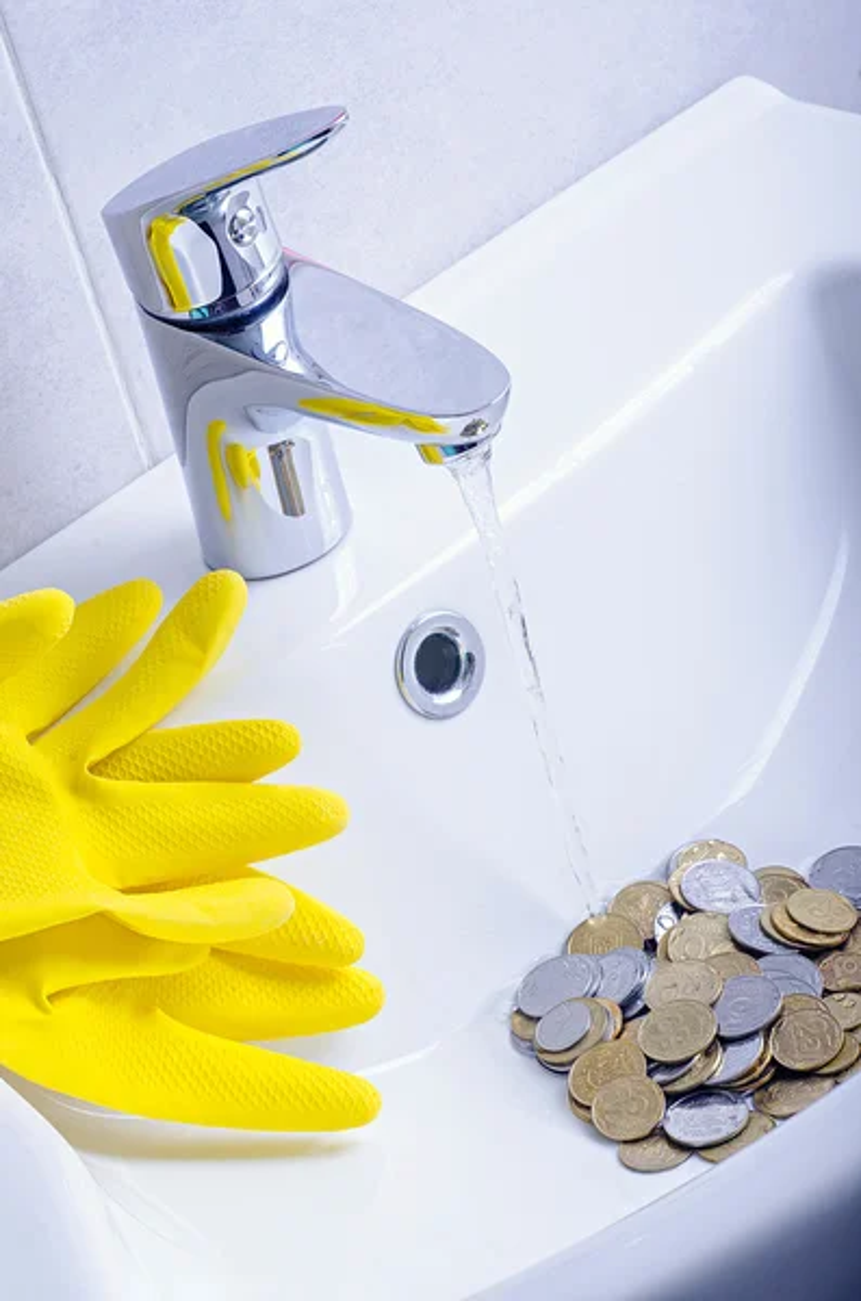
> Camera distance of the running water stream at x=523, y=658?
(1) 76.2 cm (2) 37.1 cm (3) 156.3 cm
1
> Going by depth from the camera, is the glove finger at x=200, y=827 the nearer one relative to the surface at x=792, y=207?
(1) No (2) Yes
2
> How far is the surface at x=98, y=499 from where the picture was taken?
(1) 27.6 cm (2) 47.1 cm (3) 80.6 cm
3
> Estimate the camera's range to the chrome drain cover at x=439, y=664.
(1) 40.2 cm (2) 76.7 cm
2
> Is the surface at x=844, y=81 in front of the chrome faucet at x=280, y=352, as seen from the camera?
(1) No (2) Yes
1
